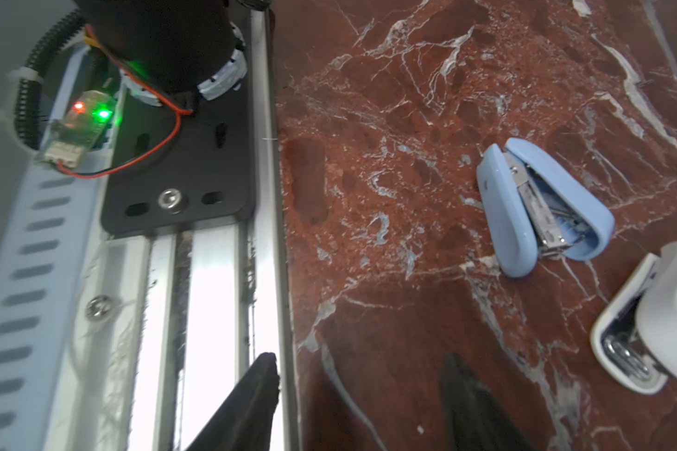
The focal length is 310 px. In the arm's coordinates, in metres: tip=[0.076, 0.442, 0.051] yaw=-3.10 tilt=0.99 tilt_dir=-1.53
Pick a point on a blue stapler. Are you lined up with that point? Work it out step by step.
Blue stapler: at (547, 217)
Spot straight below the gripper: (352, 371)
Offset right in the picture ~ 0.088 m
Offset up in the picture ~ 0.054 m
Picture right, in the arm's axes = (cos(yaw), sin(yaw)) = (cos(-3.10), sin(-3.10)) = (-0.999, -0.042)
Picture up, in the arm's axes = (-sin(yaw), cos(yaw)) = (0.042, -0.999)
Move = offset right * picture right + offset up * picture up = 0.088 * (-0.999, -0.042) + 0.054 * (0.042, -0.999) = (-0.086, -0.058) m
Goal = tip + move = (0.076, 0.442) + (-0.086, -0.058) = (-0.010, 0.384) m
Distance to move = sqrt((-0.086)**2 + (-0.058)**2) = 0.104 m
Lined up (within 0.02 m)? 0.104 >= 0.02, so no
